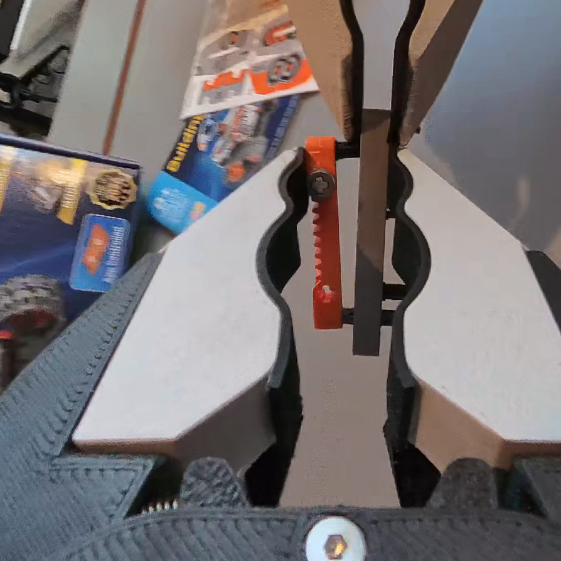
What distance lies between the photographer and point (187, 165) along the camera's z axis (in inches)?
14.98

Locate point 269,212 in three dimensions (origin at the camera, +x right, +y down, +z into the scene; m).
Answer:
(-0.001, -0.015, 0.106)

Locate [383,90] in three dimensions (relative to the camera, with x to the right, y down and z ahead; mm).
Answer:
(58, -106, 259)

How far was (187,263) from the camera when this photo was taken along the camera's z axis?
96mm

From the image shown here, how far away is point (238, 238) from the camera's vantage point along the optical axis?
101mm

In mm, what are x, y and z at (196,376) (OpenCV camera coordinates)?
(-11, 12, 78)

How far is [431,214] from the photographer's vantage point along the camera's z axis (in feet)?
0.329

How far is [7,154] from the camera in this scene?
1.183 ft

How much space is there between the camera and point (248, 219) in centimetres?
10.5

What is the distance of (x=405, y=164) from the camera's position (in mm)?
116

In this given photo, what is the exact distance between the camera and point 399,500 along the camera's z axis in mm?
220

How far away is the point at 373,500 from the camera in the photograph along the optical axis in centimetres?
22.9
